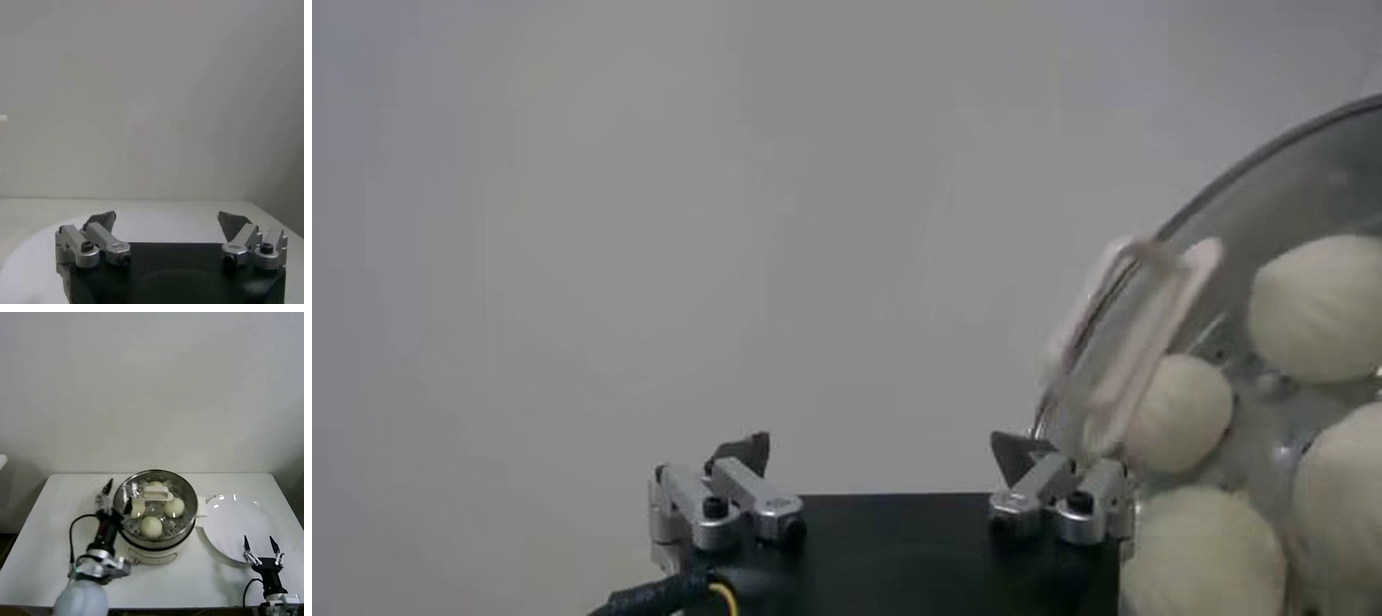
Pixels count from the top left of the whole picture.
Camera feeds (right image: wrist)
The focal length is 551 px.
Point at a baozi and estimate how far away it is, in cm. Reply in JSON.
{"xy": [1322, 300], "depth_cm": 25.8}
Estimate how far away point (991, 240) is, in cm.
61.1
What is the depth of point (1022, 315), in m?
0.608
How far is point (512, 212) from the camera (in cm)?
59.0
